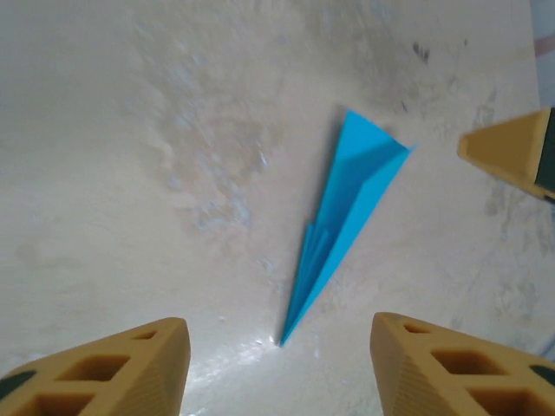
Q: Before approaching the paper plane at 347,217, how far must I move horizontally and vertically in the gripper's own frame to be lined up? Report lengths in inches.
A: Go 2.2 in to the right and 2.2 in down.
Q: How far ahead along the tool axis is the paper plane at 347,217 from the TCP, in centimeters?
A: Around 17.0 cm to go.
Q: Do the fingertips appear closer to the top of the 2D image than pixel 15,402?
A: Yes.
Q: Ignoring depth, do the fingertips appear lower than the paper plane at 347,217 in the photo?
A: Yes.
